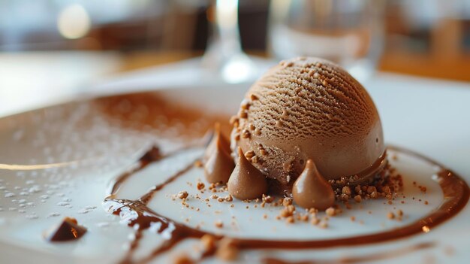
| the chocolate ice cream scoop distance from lens | 26.3 centimetres. |
| the small chocolate mound near <218, 159> max extent | 2.1 centimetres. |
| the chocolate ice cream scoop real width | 5.2 centimetres. |
